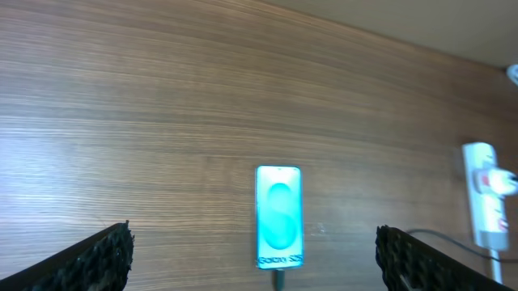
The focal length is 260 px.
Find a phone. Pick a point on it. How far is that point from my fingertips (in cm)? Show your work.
Where the fingertips would meet: pixel (256, 239), depth ≈ 9.5 cm
Phone: pixel (278, 178), depth ≈ 39.3 cm
Forward = object depth - fingertip depth = 39.3 - 9.5 = 29.8 cm
Right of the fingertips ≈ 2.9 cm
Down from the fingertips ≈ 1.4 cm
Distance = sqrt(forward^2 + right^2 + down^2) = sqrt(29.8^2 + 2.9^2 + 1.4^2) = 30.0 cm
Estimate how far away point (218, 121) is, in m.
0.391
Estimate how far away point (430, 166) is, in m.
0.508
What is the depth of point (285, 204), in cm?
38.9
